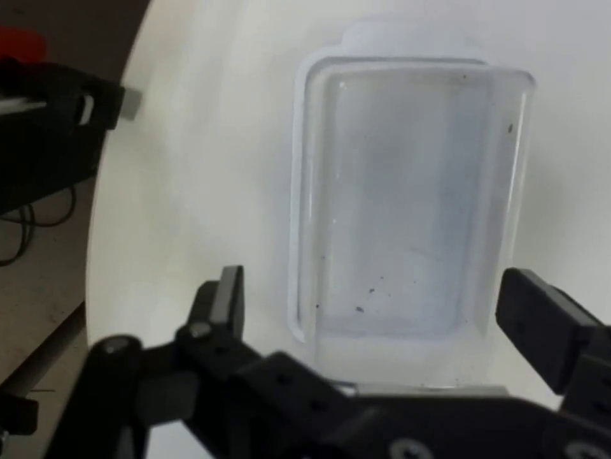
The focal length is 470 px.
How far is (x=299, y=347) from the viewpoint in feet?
0.98

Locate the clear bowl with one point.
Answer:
(402, 191)

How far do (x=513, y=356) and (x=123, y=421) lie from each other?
0.909 ft

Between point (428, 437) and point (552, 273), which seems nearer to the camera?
point (428, 437)

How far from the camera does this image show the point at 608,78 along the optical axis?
257 mm

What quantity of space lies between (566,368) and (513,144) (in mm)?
167

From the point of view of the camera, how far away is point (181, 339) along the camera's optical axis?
11.3 cm

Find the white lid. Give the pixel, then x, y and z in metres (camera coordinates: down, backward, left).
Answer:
(296, 191), at (-0.022, -0.269, 0.005)

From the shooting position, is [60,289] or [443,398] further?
[60,289]

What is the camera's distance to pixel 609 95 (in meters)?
0.26

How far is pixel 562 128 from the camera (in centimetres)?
26.4

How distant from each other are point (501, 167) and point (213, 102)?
16.5cm

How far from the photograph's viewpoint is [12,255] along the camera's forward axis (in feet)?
3.60

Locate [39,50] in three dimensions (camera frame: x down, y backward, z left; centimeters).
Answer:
(-11.8, -30.1, 17.5)

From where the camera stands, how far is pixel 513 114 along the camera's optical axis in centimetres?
26.1

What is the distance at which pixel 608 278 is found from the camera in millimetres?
288

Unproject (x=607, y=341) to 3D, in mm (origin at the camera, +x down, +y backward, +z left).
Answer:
(27, -116, -72)

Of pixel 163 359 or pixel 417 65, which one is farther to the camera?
pixel 417 65

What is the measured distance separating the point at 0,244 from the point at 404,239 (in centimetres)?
113.0
